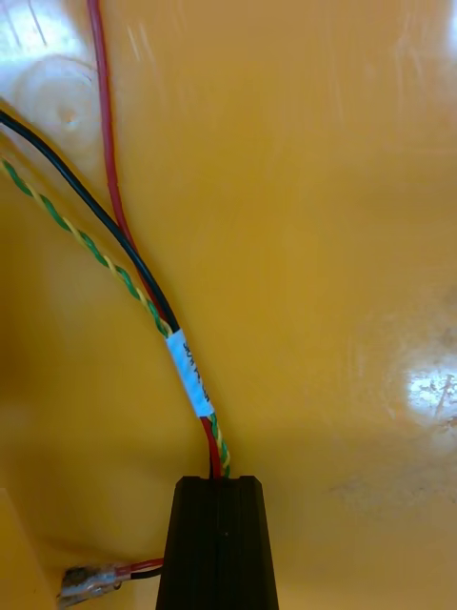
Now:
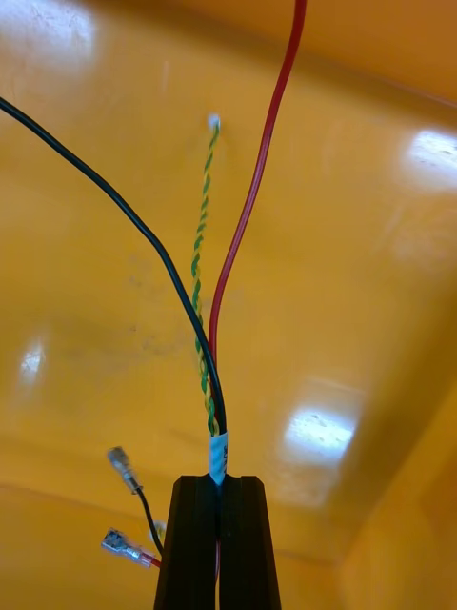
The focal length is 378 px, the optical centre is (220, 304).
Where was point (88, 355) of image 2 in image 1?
[374, 482]
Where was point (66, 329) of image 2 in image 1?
[329, 454]
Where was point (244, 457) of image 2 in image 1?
out of view
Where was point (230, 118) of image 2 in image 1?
out of view
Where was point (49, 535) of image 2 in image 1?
out of view
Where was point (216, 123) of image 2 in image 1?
out of view
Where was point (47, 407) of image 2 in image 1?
[312, 571]
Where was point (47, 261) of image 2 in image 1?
[278, 356]
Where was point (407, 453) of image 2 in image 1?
out of view
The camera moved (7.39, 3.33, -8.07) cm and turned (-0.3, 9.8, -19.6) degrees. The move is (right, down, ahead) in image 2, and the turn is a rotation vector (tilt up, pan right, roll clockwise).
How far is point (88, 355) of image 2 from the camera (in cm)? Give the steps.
Match in image 1: (374, 482)
Lens distortion: small
Corrected for the turn = (374, 482) rotated by (0.3, -9.8, 19.6) degrees = (240, 502)
Disparity in x = 240 − 88 = 152 px
Pixels from centre = 240 − 220 = 20 px
Depth = (focal length × move right − pixels from centre × move ahead) ÷ disparity = (378 × 7.39 − 20 × (-8.07)) ÷ 152 = (2793.42 − (-161.4)) ÷ 152 = 2954.82 ÷ 152 = 19.4 cm
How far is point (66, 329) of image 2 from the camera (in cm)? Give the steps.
Match in image 1: (329, 454)
Lens distortion: small
Corrected for the turn = (329, 454) rotated by (0.3, -9.8, 19.6) degrees = (209, 465)
Disparity in x = 209 − 66 = 143 px
Pixels from centre = 209 − 220 = -11 px
Depth = (focal length × move right − pixels from centre × move ahead) ÷ disparity = (378 × 7.39 − (-11) × (-8.07)) ÷ 143 = (2793.42 − 88.77) ÷ 143 = 2704.65 ÷ 143 = 18.9 cm
